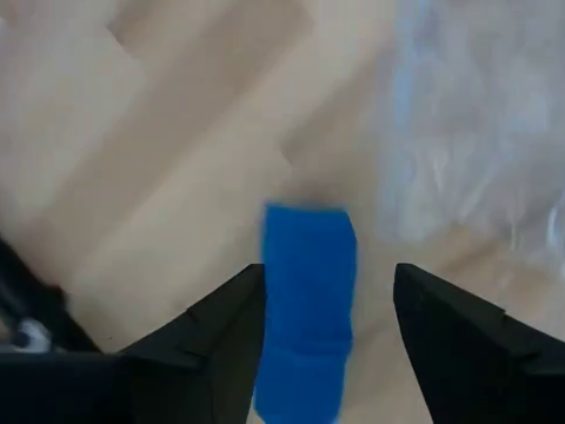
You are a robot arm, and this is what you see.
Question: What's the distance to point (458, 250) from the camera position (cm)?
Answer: Approx. 19.6 centimetres.

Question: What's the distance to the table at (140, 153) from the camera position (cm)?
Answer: Approx. 21.9 centimetres.

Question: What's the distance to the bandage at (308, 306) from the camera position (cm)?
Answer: Approx. 18.5 centimetres.

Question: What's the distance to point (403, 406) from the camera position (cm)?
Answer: Approx. 21.0 centimetres.

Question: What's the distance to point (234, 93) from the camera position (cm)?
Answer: Approx. 20.7 centimetres.

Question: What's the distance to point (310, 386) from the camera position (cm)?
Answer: Approx. 19.2 centimetres.

